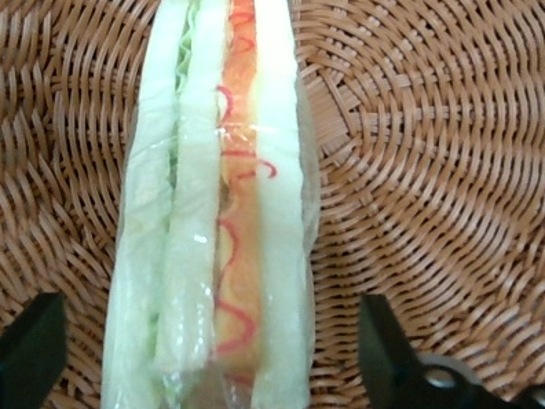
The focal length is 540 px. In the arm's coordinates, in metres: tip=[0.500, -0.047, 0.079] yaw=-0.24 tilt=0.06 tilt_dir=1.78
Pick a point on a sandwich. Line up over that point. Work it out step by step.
Sandwich: at (219, 240)
Going straight down, the gripper lands at: (216, 306)
Gap right in the image ~ 0.004 m
Gap up in the image ~ 0.030 m
Image right, in the arm's axes = (cos(yaw), sin(yaw)) = (cos(-0.24), sin(-0.24)) = (0.971, -0.238)
Image up, in the arm's axes = (-sin(yaw), cos(yaw)) = (0.238, 0.971)
Move = gap right * image right + gap up * image up = 0.004 * (0.971, -0.238) + 0.030 * (0.238, 0.971) = (0.011, 0.028) m
Target = tip + move = (0.500, -0.047) + (0.011, 0.028) = (0.511, -0.019) m
Length of the move = sqrt(0.011**2 + 0.028**2) = 0.030 m
Lined up to begin with (within 0.02 m)? 0.030 >= 0.02, so no
